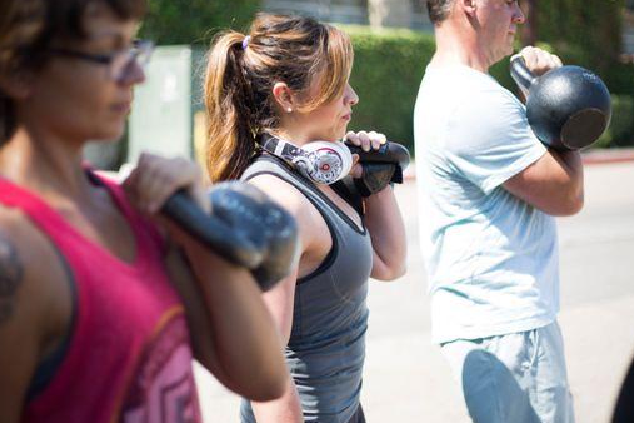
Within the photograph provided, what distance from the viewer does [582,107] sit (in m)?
2.69

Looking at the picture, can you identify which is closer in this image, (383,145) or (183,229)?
(183,229)

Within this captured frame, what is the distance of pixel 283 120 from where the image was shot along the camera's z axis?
2.62 metres

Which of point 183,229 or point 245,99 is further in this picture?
point 245,99

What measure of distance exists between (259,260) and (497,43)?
1846 millimetres

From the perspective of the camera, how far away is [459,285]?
2.81 meters

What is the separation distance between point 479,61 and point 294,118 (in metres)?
0.75

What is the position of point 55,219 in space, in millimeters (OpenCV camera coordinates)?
(-379, 12, 1343)

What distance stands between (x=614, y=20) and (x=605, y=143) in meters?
4.55

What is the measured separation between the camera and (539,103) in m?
2.75

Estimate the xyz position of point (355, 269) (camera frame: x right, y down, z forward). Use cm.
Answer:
(10, 15, 246)

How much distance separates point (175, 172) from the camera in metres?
1.46

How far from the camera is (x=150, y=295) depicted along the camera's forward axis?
1.41 m

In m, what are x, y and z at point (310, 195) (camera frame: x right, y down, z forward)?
(-0.02, -0.04, 2.46)

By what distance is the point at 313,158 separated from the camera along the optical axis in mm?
2513

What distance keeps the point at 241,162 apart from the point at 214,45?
36 cm

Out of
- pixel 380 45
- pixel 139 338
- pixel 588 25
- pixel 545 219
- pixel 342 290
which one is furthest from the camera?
pixel 588 25

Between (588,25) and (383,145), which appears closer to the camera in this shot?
(383,145)

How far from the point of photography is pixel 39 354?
131 centimetres

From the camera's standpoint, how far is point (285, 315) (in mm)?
2255

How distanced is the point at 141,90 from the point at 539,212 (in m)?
12.9

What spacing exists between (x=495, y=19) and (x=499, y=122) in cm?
45

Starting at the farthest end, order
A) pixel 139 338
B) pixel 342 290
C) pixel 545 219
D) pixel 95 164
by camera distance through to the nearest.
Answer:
pixel 95 164
pixel 545 219
pixel 342 290
pixel 139 338
